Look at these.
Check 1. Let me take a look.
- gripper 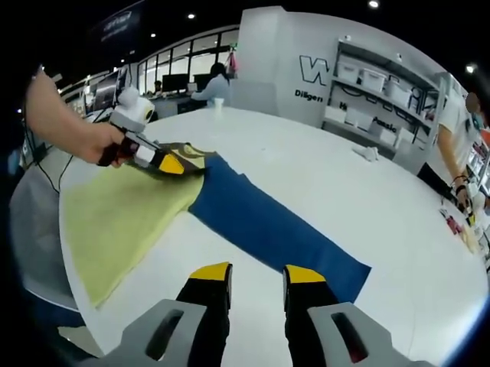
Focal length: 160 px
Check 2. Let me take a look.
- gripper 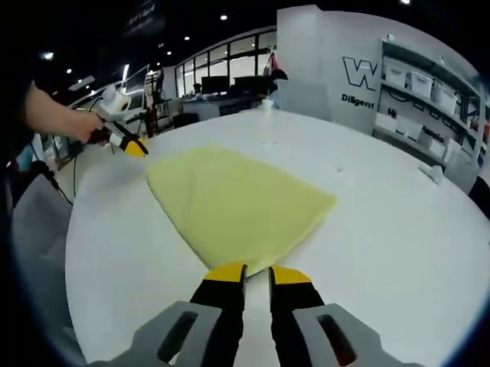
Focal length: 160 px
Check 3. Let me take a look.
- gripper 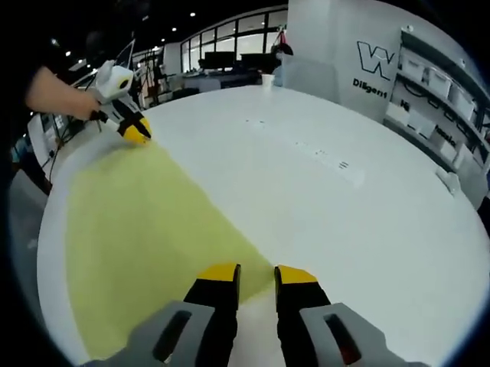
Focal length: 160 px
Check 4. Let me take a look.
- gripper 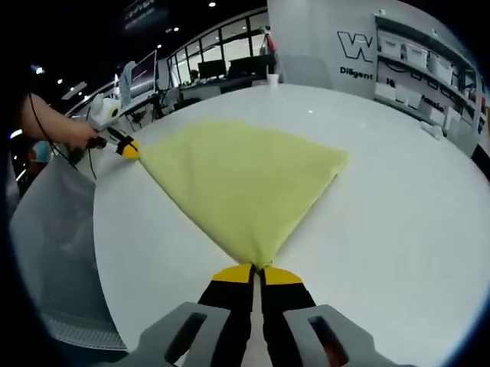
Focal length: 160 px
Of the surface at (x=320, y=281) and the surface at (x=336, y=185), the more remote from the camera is the surface at (x=336, y=185).
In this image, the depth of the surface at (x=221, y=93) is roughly 194.5 centimeters.
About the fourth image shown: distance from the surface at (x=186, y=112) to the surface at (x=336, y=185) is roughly 63.7 centimeters
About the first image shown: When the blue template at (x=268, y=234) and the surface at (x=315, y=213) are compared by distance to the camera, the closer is the blue template at (x=268, y=234).
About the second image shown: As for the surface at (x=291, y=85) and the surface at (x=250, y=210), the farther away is the surface at (x=291, y=85).
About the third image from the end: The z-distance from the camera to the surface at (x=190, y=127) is 66.0 centimeters.
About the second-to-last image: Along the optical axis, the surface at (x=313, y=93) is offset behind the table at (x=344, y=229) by 75.5 centimeters.
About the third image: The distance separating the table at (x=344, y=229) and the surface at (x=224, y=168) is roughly 16.9 centimeters.
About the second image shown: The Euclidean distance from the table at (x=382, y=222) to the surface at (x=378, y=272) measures 10.3 centimeters.
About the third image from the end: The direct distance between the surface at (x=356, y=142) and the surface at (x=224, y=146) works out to 50.6 centimeters.
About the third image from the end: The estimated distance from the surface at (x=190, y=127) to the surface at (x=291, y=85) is 84.4 centimeters.
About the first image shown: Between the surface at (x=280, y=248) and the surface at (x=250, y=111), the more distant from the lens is the surface at (x=250, y=111).
